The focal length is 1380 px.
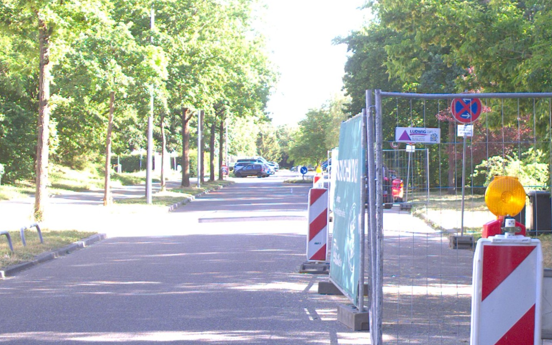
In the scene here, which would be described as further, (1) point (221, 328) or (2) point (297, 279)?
(2) point (297, 279)

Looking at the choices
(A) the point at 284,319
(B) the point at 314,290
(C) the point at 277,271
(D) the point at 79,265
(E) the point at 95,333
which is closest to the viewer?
(E) the point at 95,333

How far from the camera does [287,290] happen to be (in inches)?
649

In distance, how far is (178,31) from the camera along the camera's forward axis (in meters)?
45.4

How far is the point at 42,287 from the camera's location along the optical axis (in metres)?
17.7

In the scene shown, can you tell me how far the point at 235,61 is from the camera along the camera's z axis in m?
66.1

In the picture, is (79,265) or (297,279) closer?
(297,279)

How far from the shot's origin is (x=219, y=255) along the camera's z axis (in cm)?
2294

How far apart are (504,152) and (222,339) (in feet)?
109

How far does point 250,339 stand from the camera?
39.4ft

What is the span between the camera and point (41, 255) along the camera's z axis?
2228 cm

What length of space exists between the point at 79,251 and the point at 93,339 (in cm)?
1308

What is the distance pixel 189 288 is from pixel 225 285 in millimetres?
570

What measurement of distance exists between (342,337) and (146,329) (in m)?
1.93

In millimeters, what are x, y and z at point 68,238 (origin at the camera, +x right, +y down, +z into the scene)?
(-3948, 1254, 26349)

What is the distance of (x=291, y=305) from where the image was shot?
14759 millimetres

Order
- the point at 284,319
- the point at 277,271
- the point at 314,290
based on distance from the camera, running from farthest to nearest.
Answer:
1. the point at 277,271
2. the point at 314,290
3. the point at 284,319

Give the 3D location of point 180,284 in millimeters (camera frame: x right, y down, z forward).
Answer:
(-1206, 1415, 17500)

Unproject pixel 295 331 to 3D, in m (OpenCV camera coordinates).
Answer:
(0.18, 1.43, 12.41)

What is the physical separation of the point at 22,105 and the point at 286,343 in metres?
56.1

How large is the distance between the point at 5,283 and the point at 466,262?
24.5 feet

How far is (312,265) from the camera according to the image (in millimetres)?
20684

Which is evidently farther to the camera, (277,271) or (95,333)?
(277,271)
